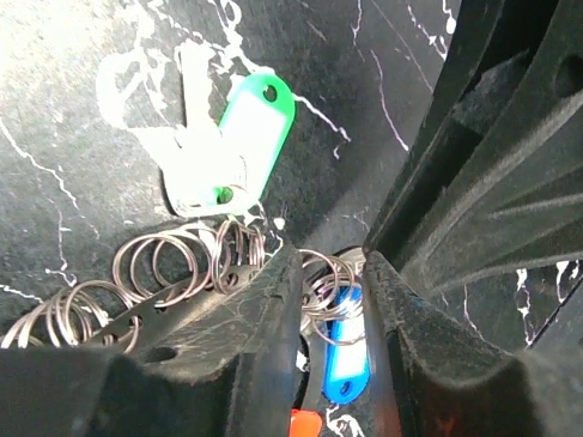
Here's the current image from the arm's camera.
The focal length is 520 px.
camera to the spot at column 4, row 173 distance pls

It's roughly 0.136 m from the lens.

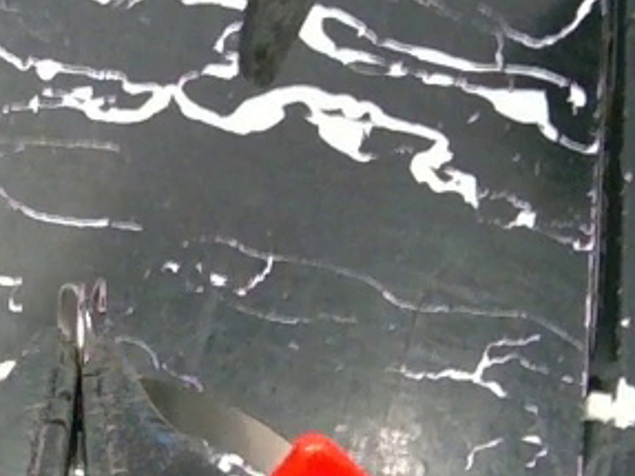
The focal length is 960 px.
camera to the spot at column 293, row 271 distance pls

It's roughly 0.281 m from the lens.

